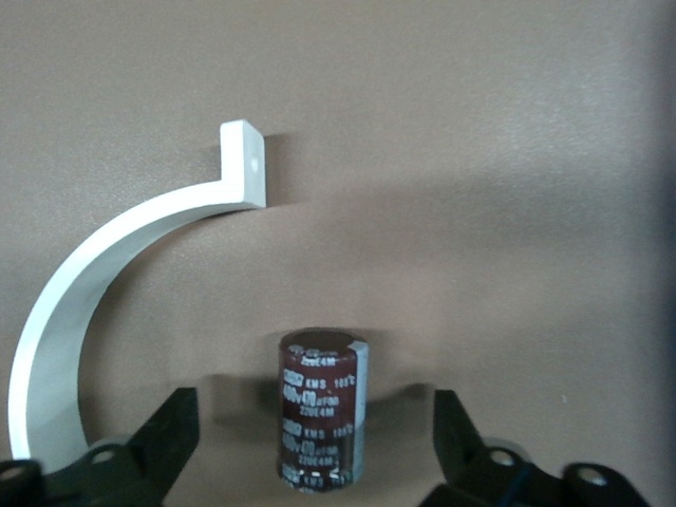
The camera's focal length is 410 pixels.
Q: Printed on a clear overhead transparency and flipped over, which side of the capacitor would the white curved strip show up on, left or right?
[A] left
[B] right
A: B
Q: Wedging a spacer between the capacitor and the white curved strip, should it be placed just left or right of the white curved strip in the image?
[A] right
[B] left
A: A
